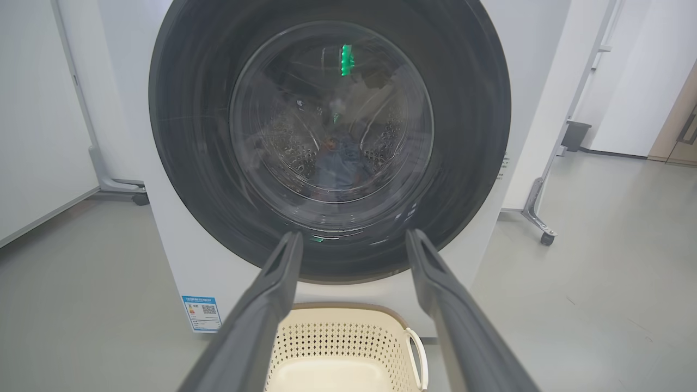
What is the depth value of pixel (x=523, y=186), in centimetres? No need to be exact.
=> 104 centimetres
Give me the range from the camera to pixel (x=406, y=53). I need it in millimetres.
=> 329 millimetres
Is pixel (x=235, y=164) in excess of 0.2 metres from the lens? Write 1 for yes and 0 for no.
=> 1
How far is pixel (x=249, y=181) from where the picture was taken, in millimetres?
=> 396 millimetres
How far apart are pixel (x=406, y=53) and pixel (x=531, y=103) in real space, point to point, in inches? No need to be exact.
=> 7 inches
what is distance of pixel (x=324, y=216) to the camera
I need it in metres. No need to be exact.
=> 0.43 metres
